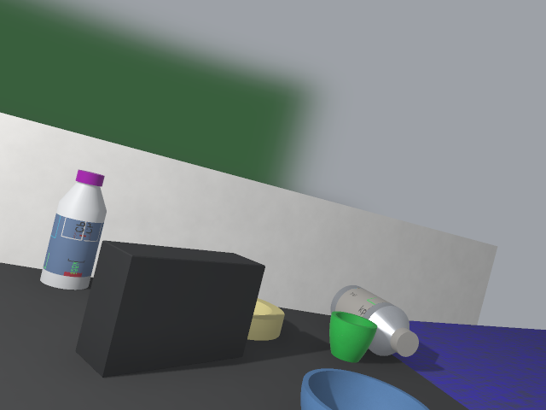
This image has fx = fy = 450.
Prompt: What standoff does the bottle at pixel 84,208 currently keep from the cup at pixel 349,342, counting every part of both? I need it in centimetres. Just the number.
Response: 28.8

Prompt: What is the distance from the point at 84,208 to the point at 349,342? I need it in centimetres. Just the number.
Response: 33.3

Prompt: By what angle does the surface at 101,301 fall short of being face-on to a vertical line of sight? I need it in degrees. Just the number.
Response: 90

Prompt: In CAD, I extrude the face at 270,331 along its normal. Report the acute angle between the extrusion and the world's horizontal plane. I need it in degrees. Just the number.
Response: 0

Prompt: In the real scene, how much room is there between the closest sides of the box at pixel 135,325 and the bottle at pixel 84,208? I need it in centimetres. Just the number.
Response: 15.8

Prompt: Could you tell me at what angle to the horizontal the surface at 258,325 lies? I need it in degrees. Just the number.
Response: 90

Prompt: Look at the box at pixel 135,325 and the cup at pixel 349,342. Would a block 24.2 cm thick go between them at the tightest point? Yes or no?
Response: No.

